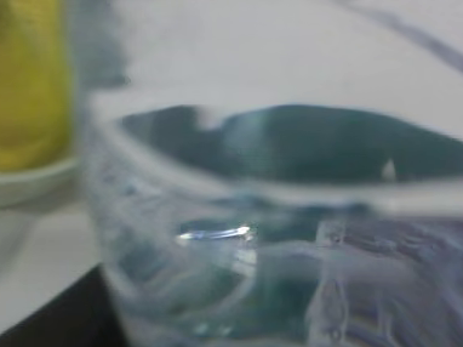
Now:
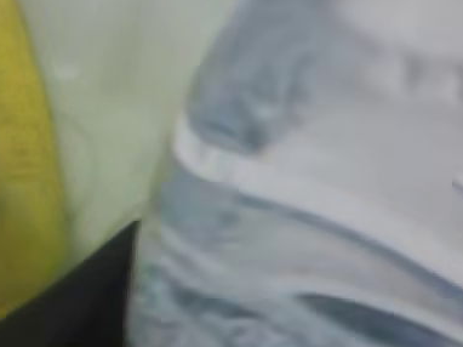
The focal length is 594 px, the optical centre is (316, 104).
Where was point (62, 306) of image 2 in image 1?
on the gripper
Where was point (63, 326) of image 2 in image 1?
on the gripper
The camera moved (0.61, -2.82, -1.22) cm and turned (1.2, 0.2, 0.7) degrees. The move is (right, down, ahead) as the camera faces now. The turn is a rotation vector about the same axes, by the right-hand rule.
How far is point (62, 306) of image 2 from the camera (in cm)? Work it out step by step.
In image 1: it moves with the camera, so can't triangulate
Depth ≈ 8.5 cm
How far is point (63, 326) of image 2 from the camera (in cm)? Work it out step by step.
In image 1: it moves with the camera, so can't triangulate
Depth ≈ 8.0 cm
